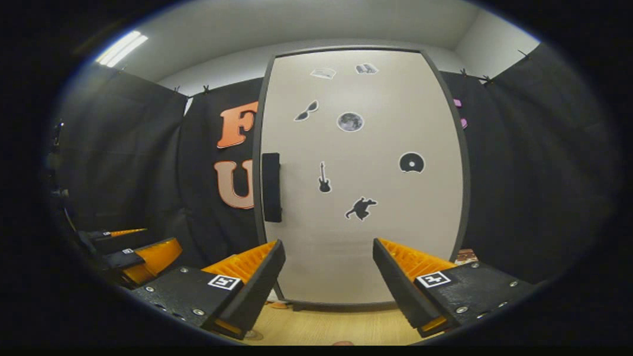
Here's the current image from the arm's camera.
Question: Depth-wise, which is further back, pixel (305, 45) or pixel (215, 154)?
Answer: pixel (305, 45)

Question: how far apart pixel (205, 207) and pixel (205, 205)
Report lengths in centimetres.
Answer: ~1.2 centimeters

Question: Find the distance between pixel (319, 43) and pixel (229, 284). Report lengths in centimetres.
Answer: ~156.1 centimeters

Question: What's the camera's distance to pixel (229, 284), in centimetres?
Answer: ~6.8 centimeters

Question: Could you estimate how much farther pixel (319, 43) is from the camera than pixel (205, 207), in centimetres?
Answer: ~39.5 centimeters

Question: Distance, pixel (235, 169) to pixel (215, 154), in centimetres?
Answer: ~11.9 centimeters

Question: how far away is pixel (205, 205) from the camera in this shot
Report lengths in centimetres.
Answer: ~68.3 centimeters

